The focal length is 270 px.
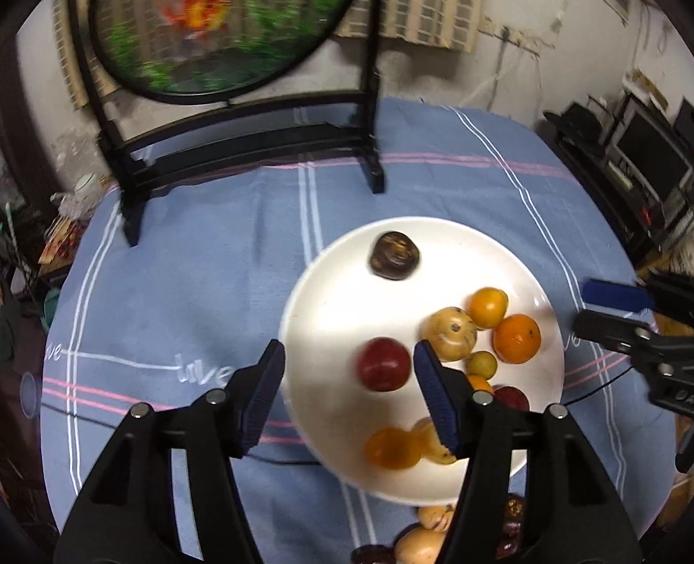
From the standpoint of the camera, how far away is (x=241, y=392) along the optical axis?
79mm

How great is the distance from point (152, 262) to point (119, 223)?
0.119 metres

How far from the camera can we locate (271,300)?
0.802ft

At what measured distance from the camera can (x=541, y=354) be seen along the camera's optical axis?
207 mm

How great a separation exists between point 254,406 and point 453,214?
0.309m

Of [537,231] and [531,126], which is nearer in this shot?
[537,231]

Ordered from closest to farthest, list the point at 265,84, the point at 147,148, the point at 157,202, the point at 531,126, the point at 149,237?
the point at 265,84
the point at 149,237
the point at 157,202
the point at 147,148
the point at 531,126

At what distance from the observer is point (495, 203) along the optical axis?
318 mm

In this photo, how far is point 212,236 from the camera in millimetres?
280

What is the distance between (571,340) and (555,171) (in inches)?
13.40

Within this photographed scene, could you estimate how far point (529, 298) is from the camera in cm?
23.0

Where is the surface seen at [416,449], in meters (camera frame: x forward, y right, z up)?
(0.160, 0.048, -0.117)

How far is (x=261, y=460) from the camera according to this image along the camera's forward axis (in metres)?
0.173

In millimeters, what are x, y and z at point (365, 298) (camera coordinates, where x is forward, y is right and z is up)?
(244, 16, -14)

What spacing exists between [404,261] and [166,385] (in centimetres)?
24.8

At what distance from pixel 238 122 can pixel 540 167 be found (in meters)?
0.558

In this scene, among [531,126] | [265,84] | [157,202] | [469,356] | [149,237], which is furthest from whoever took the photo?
[531,126]

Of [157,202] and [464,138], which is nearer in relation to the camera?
[157,202]

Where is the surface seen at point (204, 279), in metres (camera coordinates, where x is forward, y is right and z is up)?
(0.252, -0.145, 0.002)

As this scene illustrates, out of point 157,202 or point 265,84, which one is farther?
point 157,202

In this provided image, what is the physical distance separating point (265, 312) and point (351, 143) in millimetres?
248

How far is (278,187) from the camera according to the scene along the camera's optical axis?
0.325m

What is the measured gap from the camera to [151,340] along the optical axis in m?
0.215
